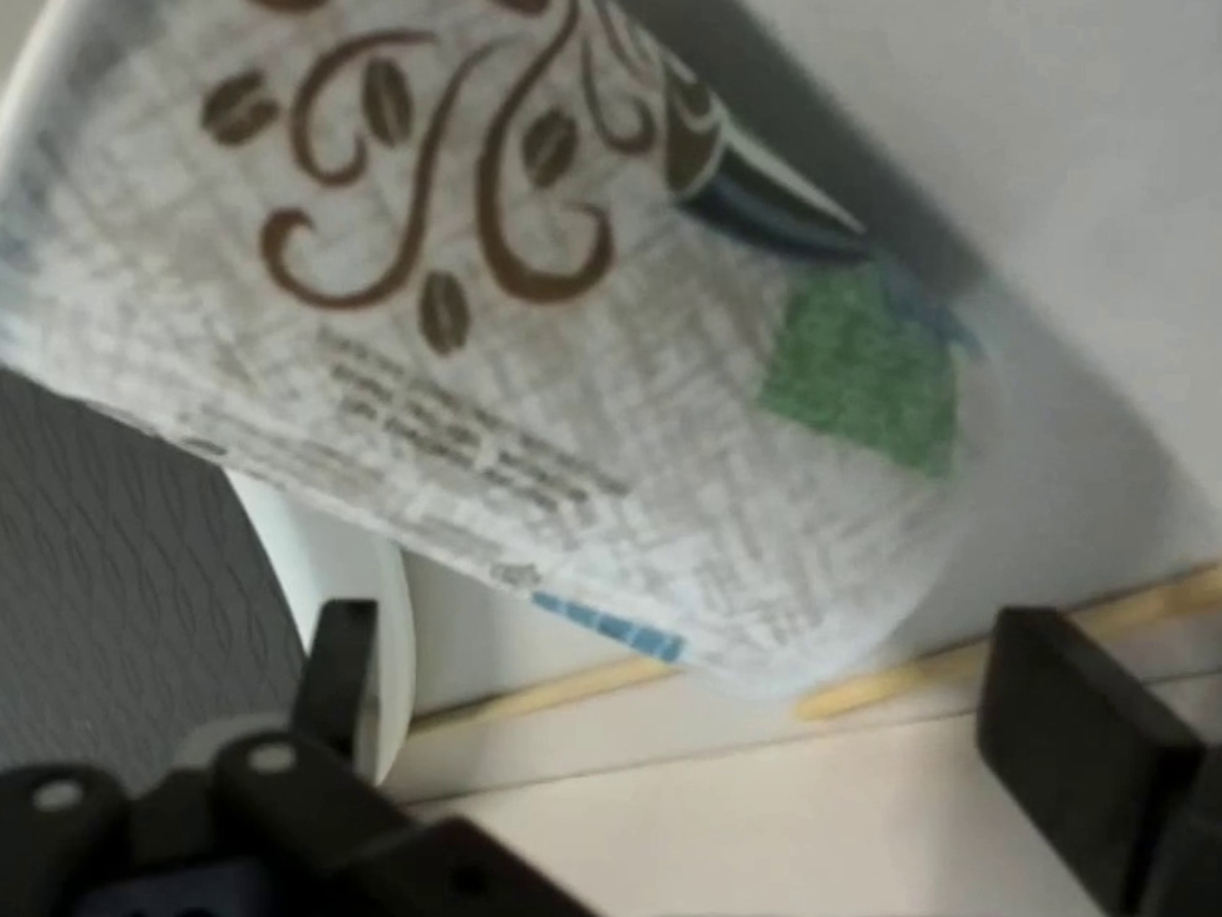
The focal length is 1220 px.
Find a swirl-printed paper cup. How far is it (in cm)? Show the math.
Position in the image: (379, 231)
Opposite edges: (27, 54), (971, 452)
Apparent size = sqrt((971 - 27)**2 + (452 - 54)**2) = 1024 px
Physical size ~ 11.3 cm
Distance from the camera = focal length * physical size / apparent size = 1220 * 11.3 / 1024 = 13.5 cm
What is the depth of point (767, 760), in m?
0.270
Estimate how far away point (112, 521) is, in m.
0.284
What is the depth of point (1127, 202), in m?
0.158
